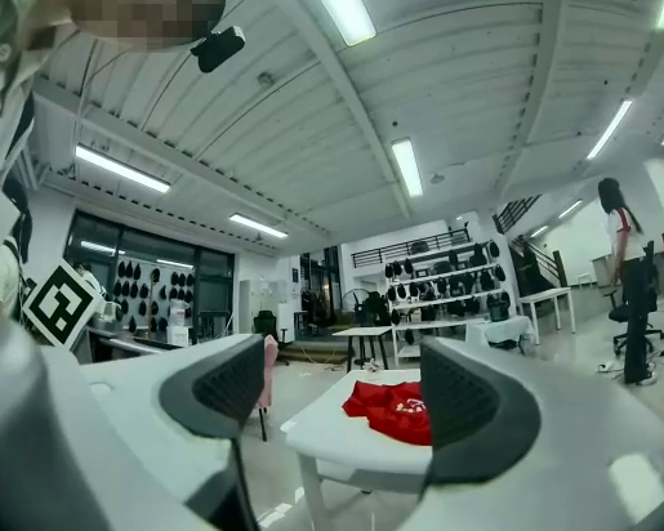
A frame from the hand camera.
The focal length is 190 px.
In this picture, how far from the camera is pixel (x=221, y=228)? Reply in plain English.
Looks like 3.72 metres.
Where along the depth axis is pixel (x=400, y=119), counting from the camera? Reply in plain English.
Somewhere near 1.61 metres.
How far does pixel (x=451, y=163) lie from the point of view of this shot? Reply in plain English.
2.25 metres from the camera.
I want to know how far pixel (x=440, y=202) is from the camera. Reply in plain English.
It's 3.39 metres away.
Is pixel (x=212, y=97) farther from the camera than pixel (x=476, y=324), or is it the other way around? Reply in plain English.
It would be pixel (x=476, y=324).
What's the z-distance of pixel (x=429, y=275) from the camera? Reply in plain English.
It's about 3.12 metres away.
